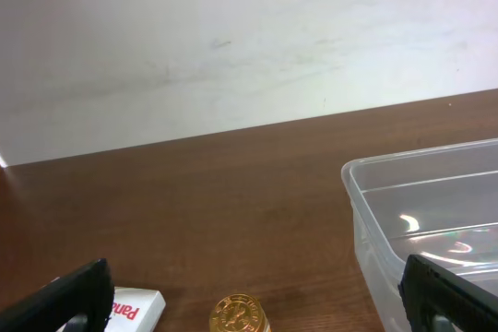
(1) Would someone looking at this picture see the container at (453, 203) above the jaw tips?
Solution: Yes
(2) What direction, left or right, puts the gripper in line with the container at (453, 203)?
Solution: Right
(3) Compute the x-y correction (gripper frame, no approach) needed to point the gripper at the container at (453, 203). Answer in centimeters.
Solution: 19.3 centimeters right; 9.1 centimeters down
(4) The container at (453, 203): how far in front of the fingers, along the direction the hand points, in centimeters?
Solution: ~18.1 centimeters
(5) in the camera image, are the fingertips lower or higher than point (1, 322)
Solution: Higher
